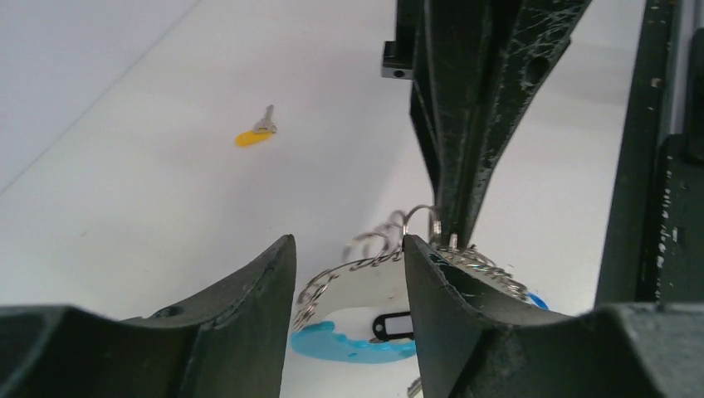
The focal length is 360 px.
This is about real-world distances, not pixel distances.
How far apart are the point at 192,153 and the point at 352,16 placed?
0.319m

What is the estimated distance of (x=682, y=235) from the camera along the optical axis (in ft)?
1.007

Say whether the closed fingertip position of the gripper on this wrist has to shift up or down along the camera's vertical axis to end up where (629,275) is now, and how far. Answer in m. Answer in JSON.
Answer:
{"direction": "down", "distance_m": 0.046}

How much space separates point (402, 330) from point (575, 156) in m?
0.252

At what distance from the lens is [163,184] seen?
0.441m

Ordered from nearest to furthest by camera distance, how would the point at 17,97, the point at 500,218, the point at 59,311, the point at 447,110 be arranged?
the point at 59,311 < the point at 447,110 < the point at 500,218 < the point at 17,97

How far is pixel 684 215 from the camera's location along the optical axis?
1.034 feet

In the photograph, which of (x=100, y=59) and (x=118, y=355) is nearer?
(x=118, y=355)

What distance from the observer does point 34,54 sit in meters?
0.471

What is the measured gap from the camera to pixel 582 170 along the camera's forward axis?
357 mm

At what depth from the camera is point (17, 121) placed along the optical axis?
476 mm

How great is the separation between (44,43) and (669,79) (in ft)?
2.559

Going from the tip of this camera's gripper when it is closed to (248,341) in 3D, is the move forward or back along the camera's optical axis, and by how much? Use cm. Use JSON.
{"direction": "back", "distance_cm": 6.8}

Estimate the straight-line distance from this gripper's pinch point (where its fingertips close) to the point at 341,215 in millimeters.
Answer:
227

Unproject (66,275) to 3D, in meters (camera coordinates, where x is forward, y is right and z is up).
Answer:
(0.395, -0.322, -0.082)

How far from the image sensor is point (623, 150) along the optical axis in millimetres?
367

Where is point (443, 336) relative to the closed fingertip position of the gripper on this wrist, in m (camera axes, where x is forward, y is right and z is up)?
(-0.063, 0.024, -0.015)

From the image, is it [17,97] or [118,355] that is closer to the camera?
[118,355]

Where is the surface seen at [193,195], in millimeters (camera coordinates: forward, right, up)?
(425, -193, 8)

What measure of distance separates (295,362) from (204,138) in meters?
0.312

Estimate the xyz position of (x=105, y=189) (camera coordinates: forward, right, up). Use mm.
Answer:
(454, -320, 16)

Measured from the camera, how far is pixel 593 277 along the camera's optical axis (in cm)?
30.4

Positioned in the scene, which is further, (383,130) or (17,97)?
(17,97)

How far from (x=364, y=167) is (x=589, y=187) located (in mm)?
227

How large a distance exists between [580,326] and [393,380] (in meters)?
0.282

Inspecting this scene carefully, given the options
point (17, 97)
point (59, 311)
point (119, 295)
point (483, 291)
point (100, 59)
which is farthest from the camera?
point (100, 59)

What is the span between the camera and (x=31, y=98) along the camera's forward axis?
0.482 metres
